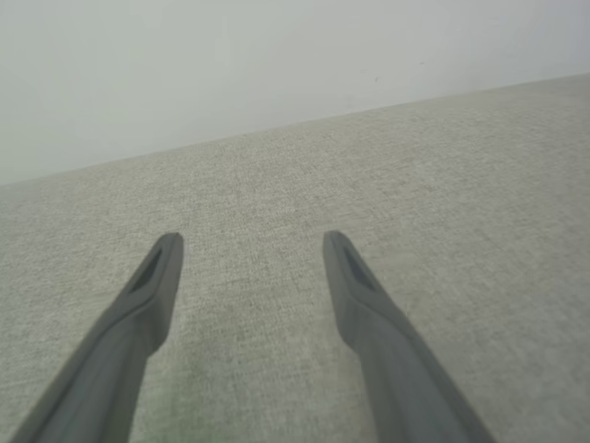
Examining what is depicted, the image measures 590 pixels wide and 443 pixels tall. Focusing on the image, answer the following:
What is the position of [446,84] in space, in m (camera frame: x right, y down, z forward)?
(0.222, -0.201, 0.527)

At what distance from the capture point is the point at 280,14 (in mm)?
420

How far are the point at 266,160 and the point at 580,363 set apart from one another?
19.1cm

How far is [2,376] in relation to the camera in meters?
0.118

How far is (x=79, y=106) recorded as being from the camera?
16.57 inches

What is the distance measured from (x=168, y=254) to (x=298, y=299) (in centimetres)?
5.8

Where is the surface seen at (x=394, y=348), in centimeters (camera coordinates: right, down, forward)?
(1.9, 2.4, 7.0)

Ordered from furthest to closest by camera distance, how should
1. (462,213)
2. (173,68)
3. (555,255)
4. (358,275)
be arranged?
(173,68)
(462,213)
(555,255)
(358,275)

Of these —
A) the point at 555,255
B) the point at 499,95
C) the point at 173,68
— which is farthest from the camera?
the point at 173,68

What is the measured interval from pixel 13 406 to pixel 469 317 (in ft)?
0.513

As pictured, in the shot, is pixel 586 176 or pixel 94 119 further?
pixel 94 119

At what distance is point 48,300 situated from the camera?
14.7cm

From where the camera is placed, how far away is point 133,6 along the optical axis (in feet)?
1.240

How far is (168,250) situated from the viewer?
97 mm

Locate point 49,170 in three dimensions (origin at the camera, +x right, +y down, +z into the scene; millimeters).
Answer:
(-337, -70, 456)

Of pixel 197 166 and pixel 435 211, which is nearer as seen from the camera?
pixel 435 211

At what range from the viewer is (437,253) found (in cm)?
14.8

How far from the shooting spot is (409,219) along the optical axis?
0.551 ft

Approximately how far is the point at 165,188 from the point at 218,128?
28.0cm

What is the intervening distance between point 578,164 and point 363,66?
345 millimetres

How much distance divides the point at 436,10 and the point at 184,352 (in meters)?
0.520

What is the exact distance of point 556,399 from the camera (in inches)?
3.93

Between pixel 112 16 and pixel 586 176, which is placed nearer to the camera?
pixel 586 176
